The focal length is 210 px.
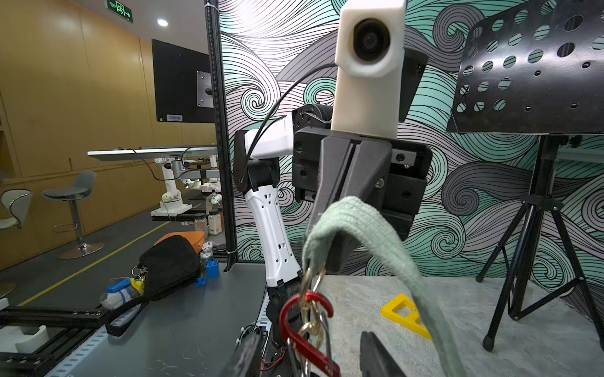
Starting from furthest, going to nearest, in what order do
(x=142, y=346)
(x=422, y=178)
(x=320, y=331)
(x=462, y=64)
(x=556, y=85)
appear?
(x=462, y=64), (x=142, y=346), (x=556, y=85), (x=422, y=178), (x=320, y=331)

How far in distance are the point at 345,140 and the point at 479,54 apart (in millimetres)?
621

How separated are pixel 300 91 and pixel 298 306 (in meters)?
0.566

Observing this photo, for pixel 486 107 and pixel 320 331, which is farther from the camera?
pixel 486 107

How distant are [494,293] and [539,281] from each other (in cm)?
18.4

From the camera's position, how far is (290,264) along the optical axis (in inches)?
17.54

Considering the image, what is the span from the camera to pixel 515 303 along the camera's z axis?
1.718 feet

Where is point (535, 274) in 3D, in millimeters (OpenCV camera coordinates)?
(728, 263, 674)

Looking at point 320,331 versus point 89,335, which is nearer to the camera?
point 320,331

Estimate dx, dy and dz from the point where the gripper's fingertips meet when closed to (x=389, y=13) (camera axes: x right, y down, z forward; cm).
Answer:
(4.0, -13.1, 1.1)

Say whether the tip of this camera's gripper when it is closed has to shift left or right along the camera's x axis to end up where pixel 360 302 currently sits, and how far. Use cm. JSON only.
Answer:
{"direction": "right", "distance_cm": 14.4}

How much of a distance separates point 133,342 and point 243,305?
237mm

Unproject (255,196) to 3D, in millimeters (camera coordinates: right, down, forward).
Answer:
(-109, 21, 446)

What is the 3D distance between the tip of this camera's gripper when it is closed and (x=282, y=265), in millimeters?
360

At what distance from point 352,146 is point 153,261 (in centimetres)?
75.1

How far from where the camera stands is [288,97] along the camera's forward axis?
68.2 centimetres

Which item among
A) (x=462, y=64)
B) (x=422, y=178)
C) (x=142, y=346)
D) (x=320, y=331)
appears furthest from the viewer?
(x=462, y=64)

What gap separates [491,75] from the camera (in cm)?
48.4

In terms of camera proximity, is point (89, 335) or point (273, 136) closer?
point (273, 136)

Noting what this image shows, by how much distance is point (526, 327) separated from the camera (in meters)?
0.507

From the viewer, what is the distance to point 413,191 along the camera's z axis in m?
0.155

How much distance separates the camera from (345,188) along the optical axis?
0.364 feet

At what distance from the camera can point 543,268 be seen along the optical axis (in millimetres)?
660

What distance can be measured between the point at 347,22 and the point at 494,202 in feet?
2.762

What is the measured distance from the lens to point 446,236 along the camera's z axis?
735 mm

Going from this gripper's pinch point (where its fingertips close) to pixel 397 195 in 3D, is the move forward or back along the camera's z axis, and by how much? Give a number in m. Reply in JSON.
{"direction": "forward", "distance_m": 0.064}

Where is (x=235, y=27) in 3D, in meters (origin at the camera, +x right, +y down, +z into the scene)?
(-0.222, -0.454, 0.648)
